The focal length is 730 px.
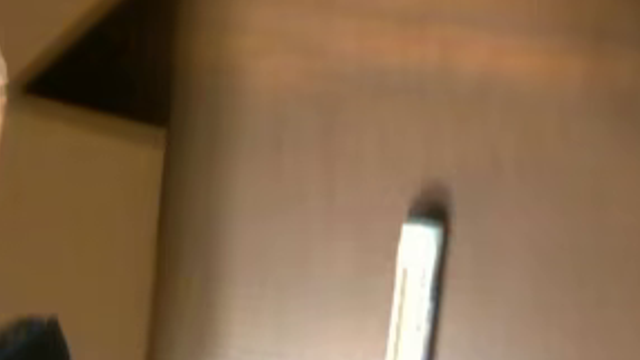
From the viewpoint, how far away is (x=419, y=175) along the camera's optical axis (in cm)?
28.5

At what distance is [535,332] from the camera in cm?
26.9

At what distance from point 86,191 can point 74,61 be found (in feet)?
0.296

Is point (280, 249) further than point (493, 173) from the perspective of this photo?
Yes

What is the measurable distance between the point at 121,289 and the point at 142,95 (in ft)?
0.273

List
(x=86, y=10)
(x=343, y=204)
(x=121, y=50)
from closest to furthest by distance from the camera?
(x=86, y=10), (x=343, y=204), (x=121, y=50)

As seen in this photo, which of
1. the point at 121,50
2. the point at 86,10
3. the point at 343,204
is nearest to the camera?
the point at 86,10

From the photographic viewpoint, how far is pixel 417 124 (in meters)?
0.286

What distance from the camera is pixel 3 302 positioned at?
235mm

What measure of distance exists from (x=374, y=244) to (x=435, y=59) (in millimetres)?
77

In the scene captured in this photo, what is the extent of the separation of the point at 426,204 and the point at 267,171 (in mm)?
68

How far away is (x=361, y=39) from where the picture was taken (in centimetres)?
29.5

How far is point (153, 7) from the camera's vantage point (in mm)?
325

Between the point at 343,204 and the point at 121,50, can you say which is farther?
the point at 121,50

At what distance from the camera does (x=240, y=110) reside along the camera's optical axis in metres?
0.310

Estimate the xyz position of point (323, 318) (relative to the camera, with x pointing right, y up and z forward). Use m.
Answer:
(0.003, -0.054, 0.295)

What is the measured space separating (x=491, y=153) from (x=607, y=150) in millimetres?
44

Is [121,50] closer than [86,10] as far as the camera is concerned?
No

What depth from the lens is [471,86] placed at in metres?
0.280

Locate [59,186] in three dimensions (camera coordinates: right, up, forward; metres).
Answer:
(-0.085, -0.001, 0.255)

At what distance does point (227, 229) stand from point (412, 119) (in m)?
0.089

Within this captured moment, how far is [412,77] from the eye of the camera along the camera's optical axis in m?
0.288

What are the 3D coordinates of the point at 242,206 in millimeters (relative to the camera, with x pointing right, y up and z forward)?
(-30, -10, 307)
